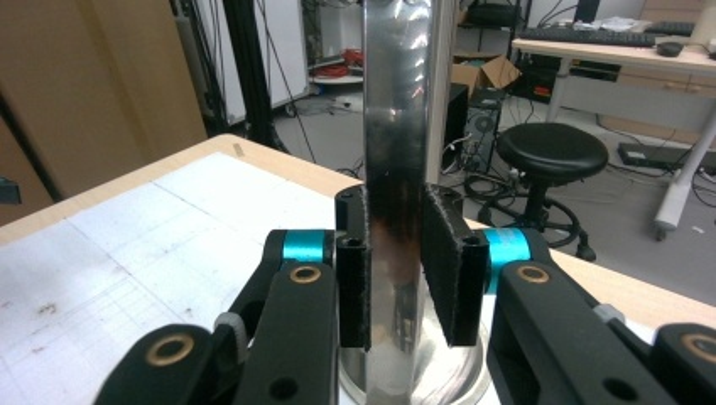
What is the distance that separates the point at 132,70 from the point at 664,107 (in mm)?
2256

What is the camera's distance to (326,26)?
9.504ft

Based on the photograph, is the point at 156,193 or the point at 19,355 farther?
the point at 156,193

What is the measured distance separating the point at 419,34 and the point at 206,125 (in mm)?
2342

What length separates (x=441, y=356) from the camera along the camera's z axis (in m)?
0.316

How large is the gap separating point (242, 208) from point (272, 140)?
3.617 ft

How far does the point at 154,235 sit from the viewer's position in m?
0.494

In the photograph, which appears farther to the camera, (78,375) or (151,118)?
(151,118)

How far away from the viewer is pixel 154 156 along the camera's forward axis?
1.895m

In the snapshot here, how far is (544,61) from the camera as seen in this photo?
2.352 meters

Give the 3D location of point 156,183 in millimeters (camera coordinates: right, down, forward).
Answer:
(-335, -34, 609)

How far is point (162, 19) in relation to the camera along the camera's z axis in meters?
1.739

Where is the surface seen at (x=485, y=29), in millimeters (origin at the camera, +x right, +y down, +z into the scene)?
(927, -1253, 2623)

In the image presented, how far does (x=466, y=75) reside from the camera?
7.204 feet

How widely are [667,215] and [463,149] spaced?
80.3cm

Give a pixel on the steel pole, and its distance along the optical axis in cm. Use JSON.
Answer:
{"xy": [394, 127], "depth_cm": 9.4}

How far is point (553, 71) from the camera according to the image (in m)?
2.290

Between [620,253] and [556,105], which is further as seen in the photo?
[556,105]
